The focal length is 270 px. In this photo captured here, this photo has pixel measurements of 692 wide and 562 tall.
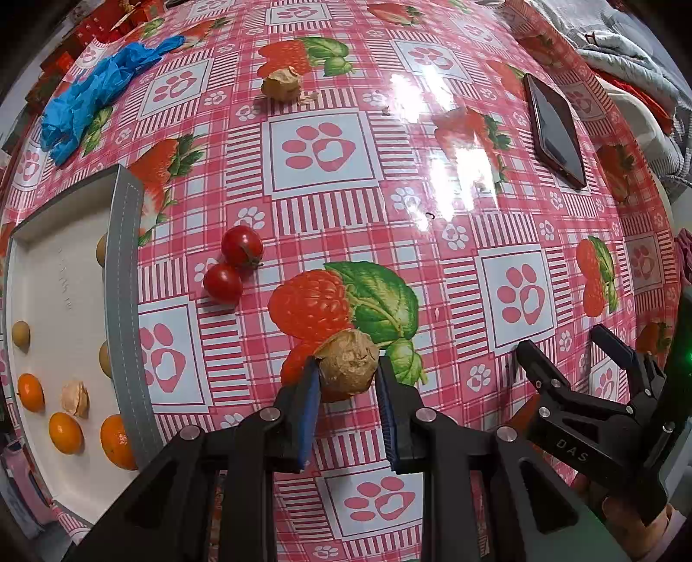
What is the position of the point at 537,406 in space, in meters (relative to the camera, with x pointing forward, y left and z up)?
(0.107, -0.101, -0.059)

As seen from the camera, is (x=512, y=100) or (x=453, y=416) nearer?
(x=453, y=416)

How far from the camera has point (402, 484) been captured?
0.483 ft

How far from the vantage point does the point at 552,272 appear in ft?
0.570

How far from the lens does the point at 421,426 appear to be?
0.071m

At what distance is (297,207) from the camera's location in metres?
0.157

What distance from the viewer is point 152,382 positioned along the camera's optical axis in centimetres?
13.6

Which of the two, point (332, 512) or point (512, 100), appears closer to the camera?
point (332, 512)

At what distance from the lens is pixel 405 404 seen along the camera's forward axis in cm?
8.4

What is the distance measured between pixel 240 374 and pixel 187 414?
0.051 m

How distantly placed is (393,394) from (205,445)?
0.065 meters

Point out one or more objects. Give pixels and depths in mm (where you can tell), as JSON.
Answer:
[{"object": "tray", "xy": [127, 303], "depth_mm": 127}, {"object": "brown husked fruit", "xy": [348, 365], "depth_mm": 107}, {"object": "tablecloth", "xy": [432, 303], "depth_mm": 160}, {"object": "phone", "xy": [555, 132]}]

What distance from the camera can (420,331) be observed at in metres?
0.157

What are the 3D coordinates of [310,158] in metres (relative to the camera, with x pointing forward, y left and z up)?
(0.160, 0.026, 0.091)

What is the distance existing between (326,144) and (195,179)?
3.73 inches

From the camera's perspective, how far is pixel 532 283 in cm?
16.9

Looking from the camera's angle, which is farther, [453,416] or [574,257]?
[574,257]

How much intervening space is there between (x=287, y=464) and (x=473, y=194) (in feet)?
0.641
